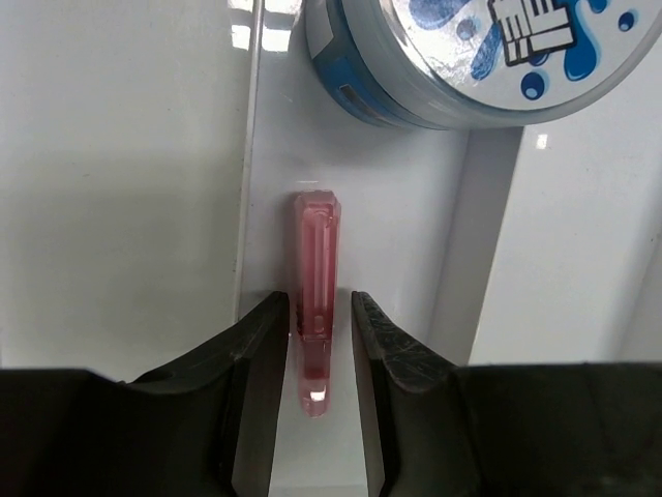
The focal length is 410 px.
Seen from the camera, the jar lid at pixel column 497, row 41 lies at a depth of 6.7 cm.
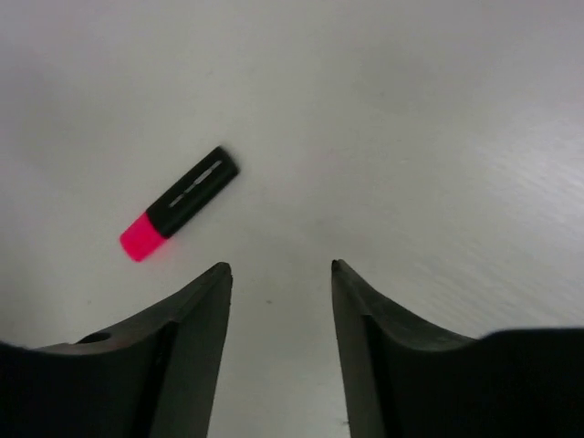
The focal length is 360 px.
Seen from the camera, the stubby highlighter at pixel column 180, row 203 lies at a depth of 24.4 cm.
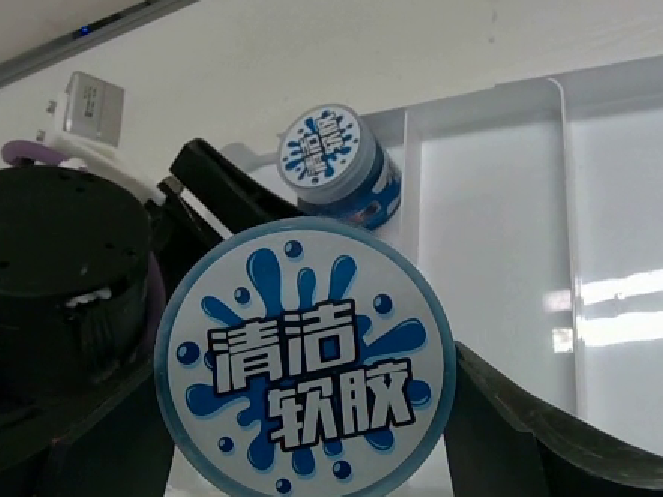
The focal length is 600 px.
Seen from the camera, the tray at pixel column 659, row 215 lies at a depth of 34.3 cm.
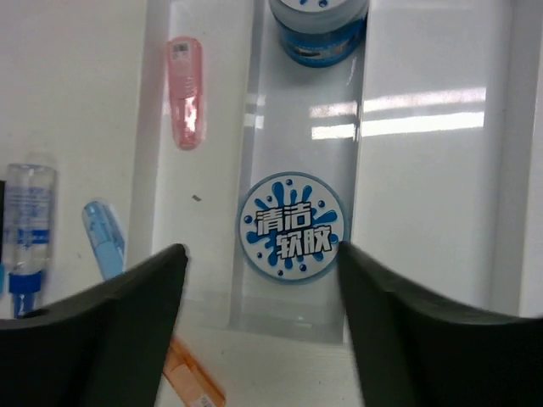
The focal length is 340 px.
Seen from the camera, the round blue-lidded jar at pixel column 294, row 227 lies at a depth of 18.7 cm.
